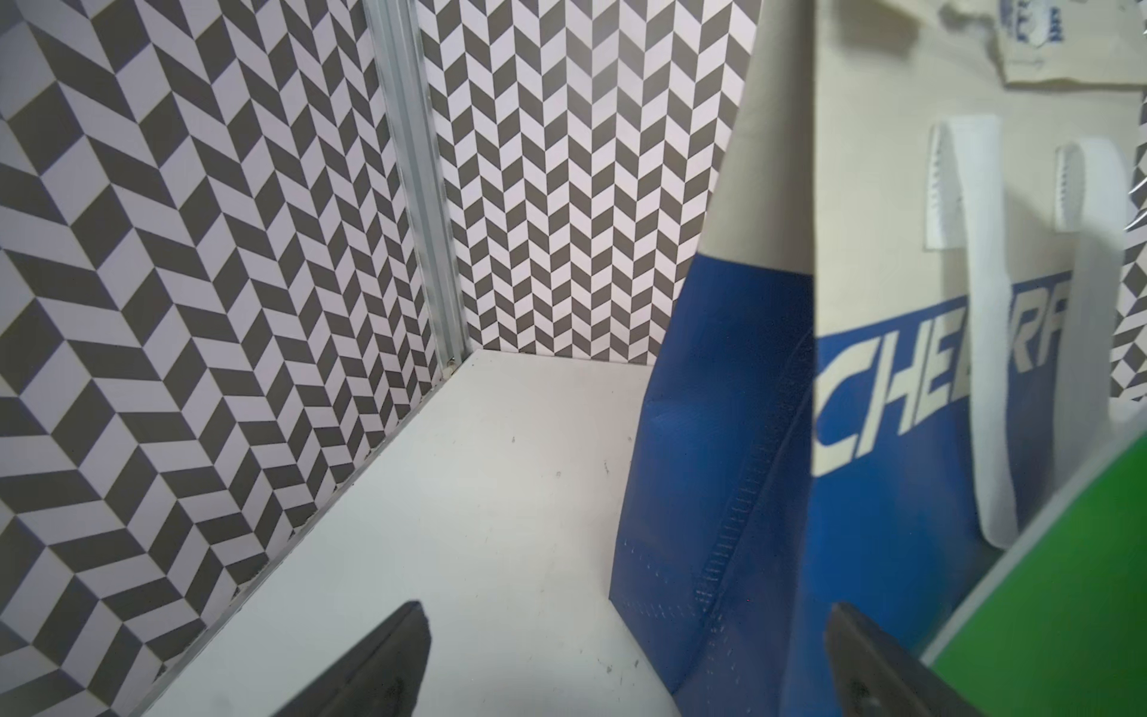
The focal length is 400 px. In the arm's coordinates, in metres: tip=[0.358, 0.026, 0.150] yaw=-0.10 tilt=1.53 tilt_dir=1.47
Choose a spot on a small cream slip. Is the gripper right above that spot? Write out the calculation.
Small cream slip: at (1043, 50)
Spot straight below the gripper: below the image
Error right in the image ≈ 0.108 m
Error up in the image ≈ 0.073 m
Image right, in the arm's axes = (cos(yaw), sin(yaw)) = (cos(-0.10), sin(-0.10)) = (0.995, -0.100)
Image up, in the arm's axes = (-sin(yaw), cos(yaw)) = (0.100, 0.995)
Move = error right × image right + error up × image up = 0.108 × (0.995, -0.100) + 0.073 × (0.100, 0.995) = (0.115, 0.062) m
Target = tip + move = (0.358, 0.026) + (0.115, 0.062) = (0.473, 0.088) m
Distance to move = √(0.115² + 0.062²) = 0.131 m
Lined up (within 0.02 m)? 0.131 ≥ 0.02, so no
